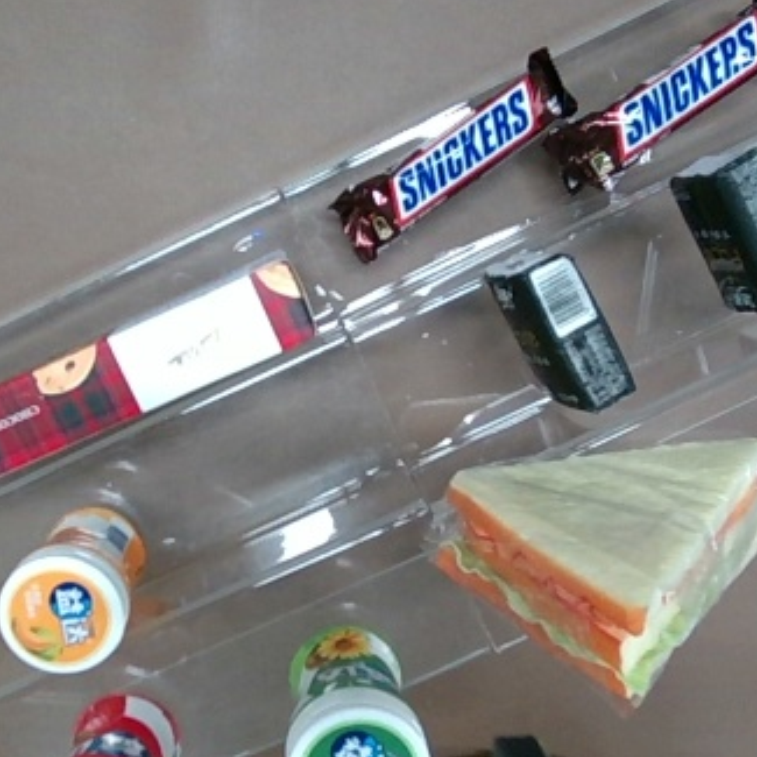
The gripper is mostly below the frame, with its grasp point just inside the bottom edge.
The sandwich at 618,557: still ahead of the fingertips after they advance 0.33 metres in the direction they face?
No.
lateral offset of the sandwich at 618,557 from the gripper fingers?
Right by 12.3 centimetres.
